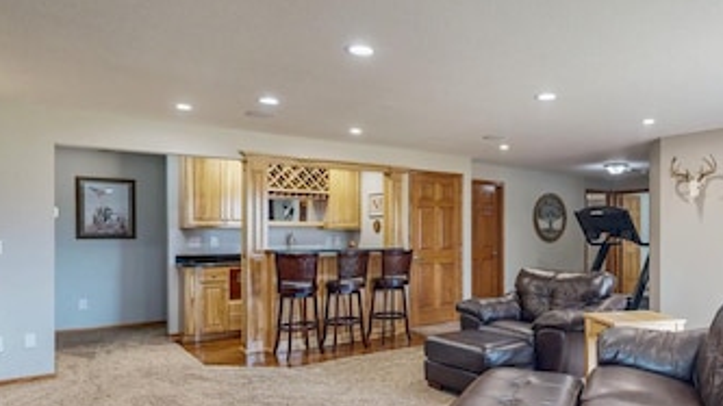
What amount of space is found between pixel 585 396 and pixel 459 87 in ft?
7.54

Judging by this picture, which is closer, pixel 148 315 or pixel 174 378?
pixel 174 378

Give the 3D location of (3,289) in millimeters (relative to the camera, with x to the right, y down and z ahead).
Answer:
(-2734, 707, 4931)

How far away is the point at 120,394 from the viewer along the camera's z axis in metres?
4.36

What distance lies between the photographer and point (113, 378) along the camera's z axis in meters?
4.83

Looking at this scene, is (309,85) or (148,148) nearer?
(309,85)

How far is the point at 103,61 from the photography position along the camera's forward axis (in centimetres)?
370

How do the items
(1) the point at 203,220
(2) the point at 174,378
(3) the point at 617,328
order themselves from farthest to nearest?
(1) the point at 203,220 > (2) the point at 174,378 > (3) the point at 617,328

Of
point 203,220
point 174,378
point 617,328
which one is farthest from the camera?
point 203,220

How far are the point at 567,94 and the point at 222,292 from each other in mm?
4598

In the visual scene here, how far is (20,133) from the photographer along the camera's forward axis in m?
5.03

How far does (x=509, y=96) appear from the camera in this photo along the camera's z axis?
4048 mm

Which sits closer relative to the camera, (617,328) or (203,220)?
(617,328)

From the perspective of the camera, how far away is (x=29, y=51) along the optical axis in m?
3.56

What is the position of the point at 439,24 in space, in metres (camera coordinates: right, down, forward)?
(0.41, -0.87, 2.73)

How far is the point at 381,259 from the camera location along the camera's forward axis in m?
6.40

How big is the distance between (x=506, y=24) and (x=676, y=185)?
12.3 feet

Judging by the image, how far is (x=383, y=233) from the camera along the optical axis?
24.5 ft

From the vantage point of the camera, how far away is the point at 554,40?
2.85 meters

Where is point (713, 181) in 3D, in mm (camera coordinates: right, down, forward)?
(3526, -225, 4989)

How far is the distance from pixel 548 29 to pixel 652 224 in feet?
12.8

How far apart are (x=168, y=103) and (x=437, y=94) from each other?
85.2 inches

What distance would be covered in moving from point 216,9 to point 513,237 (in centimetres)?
667
